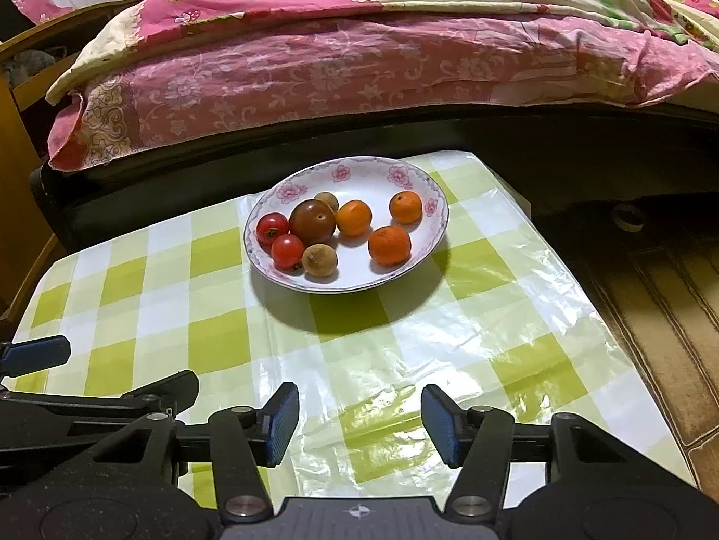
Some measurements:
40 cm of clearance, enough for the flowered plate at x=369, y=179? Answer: yes
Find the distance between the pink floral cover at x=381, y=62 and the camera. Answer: 36.5 cm
